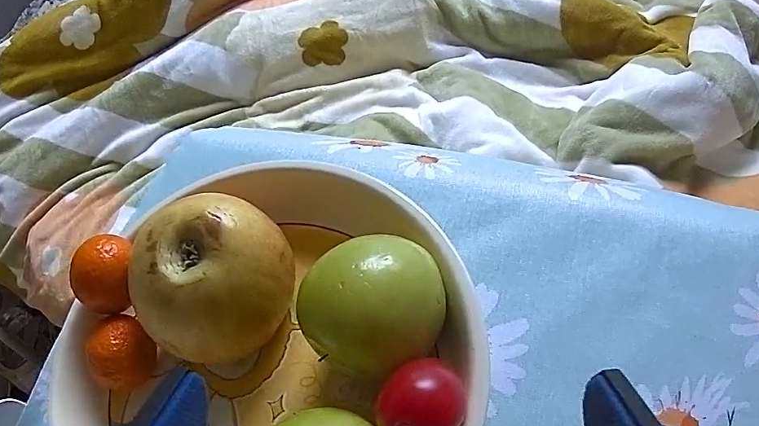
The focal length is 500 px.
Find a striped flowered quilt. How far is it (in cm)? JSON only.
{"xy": [505, 5], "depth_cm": 55.9}
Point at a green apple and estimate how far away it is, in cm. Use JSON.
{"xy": [369, 307], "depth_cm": 16.6}
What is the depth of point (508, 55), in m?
0.570
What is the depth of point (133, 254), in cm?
18.5
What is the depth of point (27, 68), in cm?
63.5
